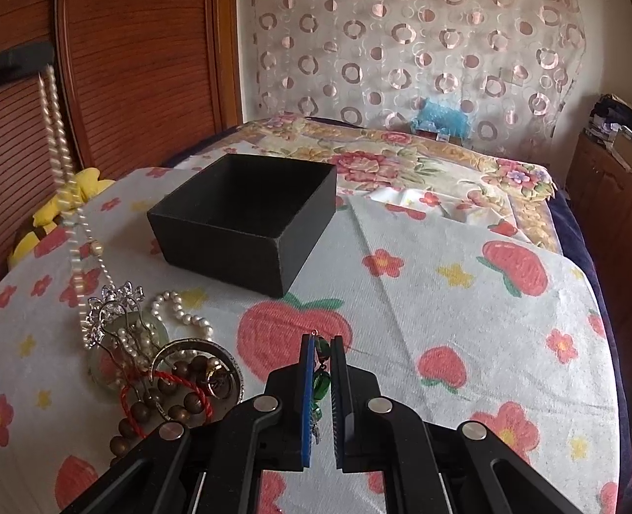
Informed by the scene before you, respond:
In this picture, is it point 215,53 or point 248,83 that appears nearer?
point 215,53

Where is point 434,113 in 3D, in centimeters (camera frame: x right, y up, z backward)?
(77.0, 95.4, -172.4)

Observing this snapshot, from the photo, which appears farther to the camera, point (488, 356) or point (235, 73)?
point (235, 73)

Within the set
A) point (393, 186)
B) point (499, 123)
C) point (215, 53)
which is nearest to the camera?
point (393, 186)

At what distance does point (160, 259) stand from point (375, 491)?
0.867 feet

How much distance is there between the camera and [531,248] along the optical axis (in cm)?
27.4

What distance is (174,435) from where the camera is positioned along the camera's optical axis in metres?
0.062

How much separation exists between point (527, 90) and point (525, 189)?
100.2 cm

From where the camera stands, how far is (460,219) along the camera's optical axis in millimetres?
749

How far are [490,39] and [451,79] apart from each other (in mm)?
415

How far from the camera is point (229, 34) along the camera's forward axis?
172.8 centimetres

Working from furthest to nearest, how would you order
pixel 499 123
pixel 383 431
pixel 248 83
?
1. pixel 248 83
2. pixel 499 123
3. pixel 383 431

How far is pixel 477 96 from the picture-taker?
5.104 ft

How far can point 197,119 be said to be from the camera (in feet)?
3.840

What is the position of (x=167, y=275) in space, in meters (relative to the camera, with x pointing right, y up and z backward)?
(-0.135, -0.016, -0.251)

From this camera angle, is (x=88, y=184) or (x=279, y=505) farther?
(x=88, y=184)

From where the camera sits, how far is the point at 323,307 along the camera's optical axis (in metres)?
0.223

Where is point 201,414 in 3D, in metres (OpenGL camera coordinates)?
(-0.070, -0.094, -0.155)

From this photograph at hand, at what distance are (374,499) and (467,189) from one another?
3.398ft

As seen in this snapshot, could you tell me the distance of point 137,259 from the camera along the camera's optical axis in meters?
0.269

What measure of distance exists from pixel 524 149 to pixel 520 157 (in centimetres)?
6.5

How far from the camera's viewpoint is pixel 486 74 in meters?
1.434

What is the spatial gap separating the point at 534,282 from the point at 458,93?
1901 millimetres
